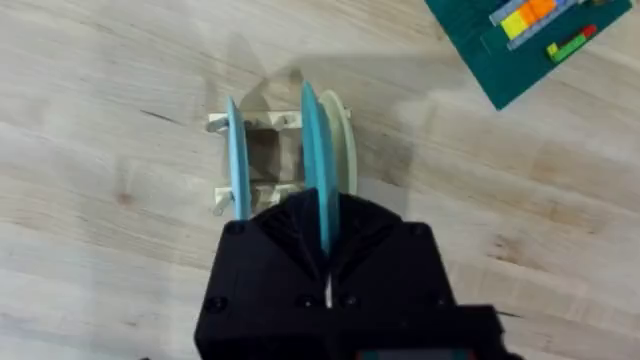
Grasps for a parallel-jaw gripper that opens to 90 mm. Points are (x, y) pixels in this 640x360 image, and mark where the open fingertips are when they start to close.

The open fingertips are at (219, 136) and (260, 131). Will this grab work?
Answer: Yes

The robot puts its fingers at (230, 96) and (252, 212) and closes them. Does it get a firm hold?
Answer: Yes

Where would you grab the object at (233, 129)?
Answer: [[220, 156], [264, 152]]

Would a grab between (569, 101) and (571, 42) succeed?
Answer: No

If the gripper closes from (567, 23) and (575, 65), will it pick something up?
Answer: Yes

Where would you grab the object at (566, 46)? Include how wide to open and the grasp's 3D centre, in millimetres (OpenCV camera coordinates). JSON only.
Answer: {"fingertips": [[564, 7], [572, 83]], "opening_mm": 72, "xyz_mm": [235, -123, 351]}

